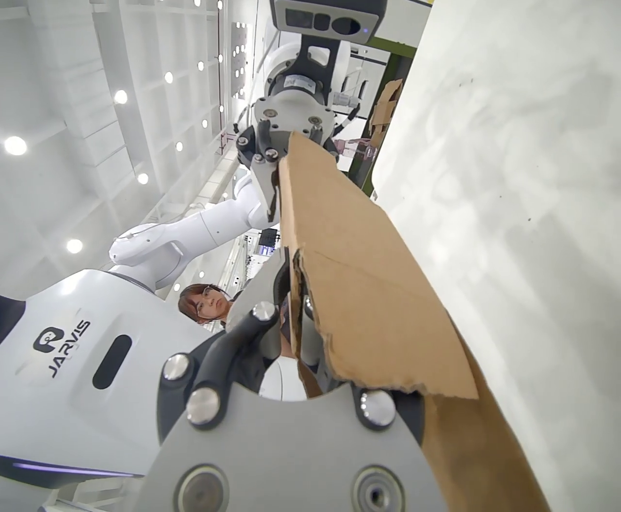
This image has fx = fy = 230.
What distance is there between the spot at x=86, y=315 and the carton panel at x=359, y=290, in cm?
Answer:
Close to 38.7 cm.
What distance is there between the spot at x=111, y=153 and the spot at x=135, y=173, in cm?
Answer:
Close to 60.4 cm.
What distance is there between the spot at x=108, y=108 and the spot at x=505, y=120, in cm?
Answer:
Close to 559.1 cm.
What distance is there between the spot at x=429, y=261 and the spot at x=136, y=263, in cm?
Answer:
Close to 52.9 cm.
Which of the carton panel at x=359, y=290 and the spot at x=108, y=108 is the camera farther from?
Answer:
The farther one is the spot at x=108, y=108.
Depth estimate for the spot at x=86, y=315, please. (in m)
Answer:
Somewhere near 0.297 m.
